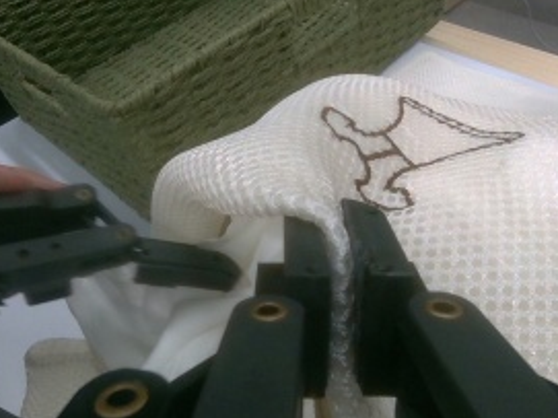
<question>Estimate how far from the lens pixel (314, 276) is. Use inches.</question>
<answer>3.0 in</answer>
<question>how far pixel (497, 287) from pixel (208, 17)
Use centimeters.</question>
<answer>49.0 cm</answer>
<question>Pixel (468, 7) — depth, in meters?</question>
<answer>1.732 m</answer>
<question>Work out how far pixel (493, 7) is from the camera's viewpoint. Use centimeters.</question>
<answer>171.2 cm</answer>
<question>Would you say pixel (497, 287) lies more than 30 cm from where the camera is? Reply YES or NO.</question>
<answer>NO</answer>
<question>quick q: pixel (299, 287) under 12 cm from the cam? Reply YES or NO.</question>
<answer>YES</answer>
